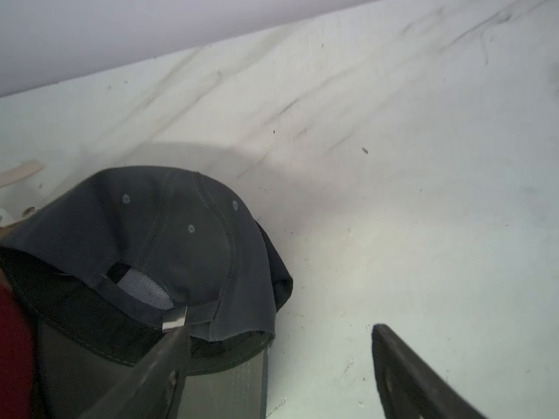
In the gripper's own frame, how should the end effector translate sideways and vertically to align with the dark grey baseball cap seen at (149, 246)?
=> left 4.9 in, then down 1.9 in
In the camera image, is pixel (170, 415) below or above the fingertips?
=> below
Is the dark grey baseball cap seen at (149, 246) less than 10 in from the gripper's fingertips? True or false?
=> true
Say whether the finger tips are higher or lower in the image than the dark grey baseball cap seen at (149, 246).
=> lower
